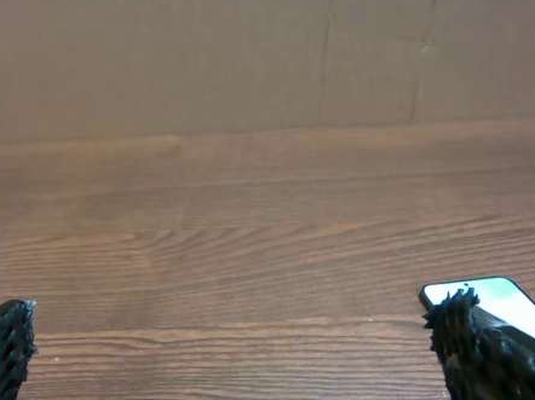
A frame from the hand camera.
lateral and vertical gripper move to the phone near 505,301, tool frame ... right by 21.3 cm; down by 13.6 cm
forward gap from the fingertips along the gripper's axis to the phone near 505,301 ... 15.4 cm
